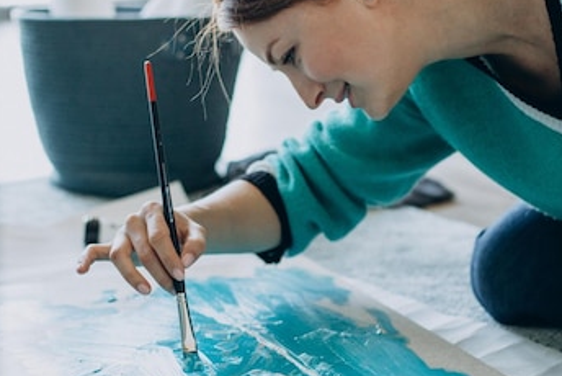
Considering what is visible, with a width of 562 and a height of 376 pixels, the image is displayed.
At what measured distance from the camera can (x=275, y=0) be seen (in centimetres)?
95

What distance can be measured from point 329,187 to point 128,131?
546mm

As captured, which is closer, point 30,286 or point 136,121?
point 30,286

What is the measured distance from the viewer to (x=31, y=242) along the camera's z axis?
139 cm

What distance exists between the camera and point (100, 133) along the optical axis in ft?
5.46

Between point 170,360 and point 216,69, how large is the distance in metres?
0.72

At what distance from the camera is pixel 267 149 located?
1.95 metres

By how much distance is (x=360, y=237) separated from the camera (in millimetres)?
1539

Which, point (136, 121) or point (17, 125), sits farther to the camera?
point (17, 125)

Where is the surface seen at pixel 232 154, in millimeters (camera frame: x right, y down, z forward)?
(-100, -69, 2183)

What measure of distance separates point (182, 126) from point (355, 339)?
75 cm

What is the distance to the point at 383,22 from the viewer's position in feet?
3.21

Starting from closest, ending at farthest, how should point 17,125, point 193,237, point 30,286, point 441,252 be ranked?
point 193,237
point 30,286
point 441,252
point 17,125

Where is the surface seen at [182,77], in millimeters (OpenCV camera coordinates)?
(-153, -170, 1632)

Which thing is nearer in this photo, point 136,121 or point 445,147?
point 445,147

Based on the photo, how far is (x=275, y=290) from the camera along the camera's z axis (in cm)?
114

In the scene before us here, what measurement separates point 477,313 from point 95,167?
0.73 m

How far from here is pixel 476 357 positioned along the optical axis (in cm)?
103

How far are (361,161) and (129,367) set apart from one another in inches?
15.7

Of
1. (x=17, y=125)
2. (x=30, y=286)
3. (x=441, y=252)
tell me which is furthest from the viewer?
(x=17, y=125)

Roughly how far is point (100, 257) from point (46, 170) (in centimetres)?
103

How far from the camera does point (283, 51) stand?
982mm

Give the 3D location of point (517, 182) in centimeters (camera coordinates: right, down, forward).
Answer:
(25, -1, 112)
